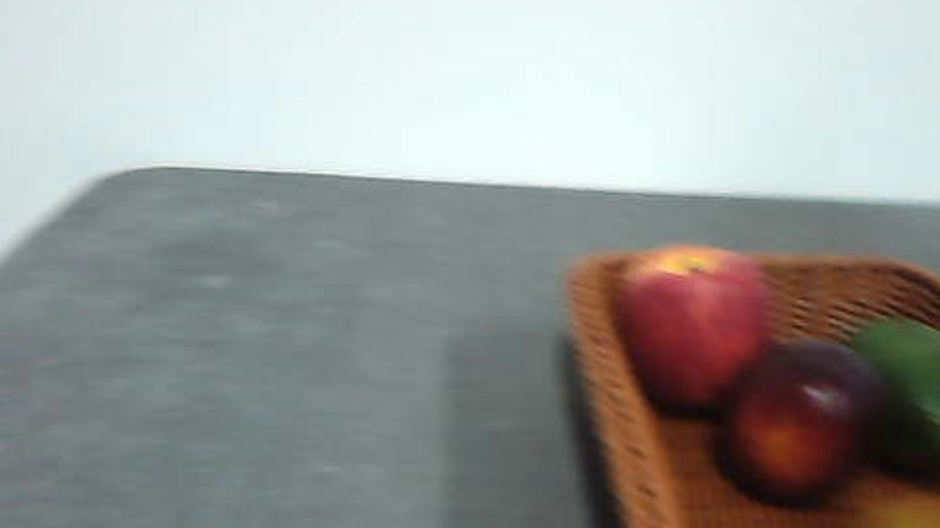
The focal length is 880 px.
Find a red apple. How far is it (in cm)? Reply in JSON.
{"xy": [693, 316], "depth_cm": 37.6}
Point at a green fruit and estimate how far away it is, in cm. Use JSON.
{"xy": [937, 384], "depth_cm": 35.8}
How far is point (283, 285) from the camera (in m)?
0.532
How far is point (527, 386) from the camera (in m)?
0.446
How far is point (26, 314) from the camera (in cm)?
47.7
